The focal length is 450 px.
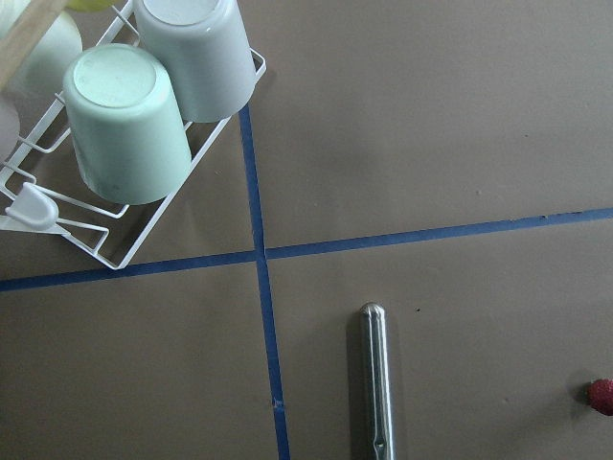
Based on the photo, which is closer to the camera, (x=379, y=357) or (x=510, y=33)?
(x=379, y=357)

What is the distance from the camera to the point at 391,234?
1.330 feet

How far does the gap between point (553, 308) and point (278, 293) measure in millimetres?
253

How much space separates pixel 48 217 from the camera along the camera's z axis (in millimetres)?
238

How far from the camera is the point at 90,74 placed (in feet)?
0.799

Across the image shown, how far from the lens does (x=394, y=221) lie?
1.331 feet

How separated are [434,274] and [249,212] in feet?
0.580

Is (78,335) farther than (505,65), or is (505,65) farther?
(505,65)

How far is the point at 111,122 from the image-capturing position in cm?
24.4

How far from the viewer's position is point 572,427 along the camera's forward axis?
1.331ft

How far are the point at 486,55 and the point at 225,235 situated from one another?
0.294m

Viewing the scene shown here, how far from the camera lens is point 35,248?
0.389m

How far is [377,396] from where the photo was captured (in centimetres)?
38.2

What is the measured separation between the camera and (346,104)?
0.407 m

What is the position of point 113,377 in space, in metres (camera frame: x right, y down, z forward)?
(-0.169, 0.126, 0.388)

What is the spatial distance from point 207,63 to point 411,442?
0.353 meters

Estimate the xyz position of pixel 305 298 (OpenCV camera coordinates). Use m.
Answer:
(-0.002, 0.059, 0.399)

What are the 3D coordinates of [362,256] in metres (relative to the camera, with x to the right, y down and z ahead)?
(0.050, 0.021, 0.403)

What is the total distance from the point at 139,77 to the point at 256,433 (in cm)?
30.4

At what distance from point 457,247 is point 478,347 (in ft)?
0.303
